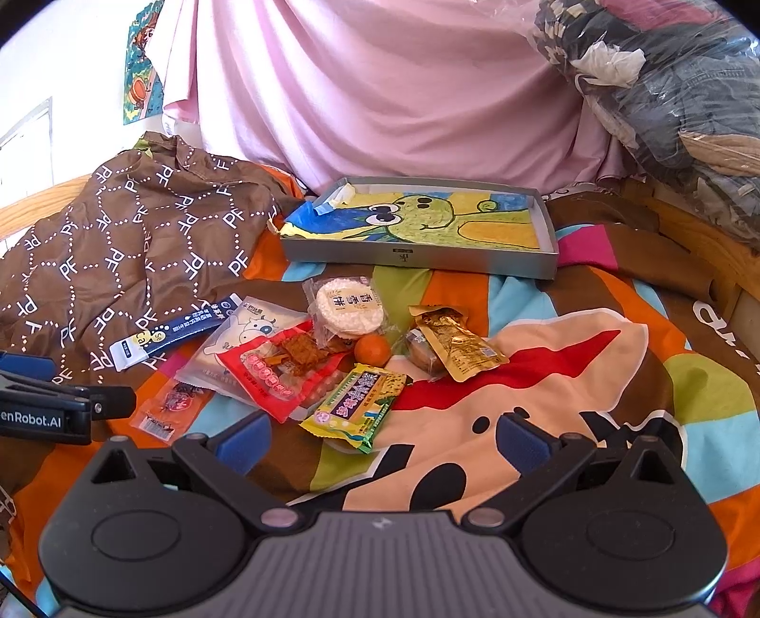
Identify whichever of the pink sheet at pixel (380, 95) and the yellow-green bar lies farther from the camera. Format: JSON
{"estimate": "pink sheet"}
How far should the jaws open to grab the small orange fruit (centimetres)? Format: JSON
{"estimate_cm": 3.8}
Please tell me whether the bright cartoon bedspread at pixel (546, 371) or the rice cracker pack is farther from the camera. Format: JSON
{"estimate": "rice cracker pack"}
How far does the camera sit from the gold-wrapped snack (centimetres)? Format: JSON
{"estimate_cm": 32.8}
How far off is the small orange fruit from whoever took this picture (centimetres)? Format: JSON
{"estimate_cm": 34.7}
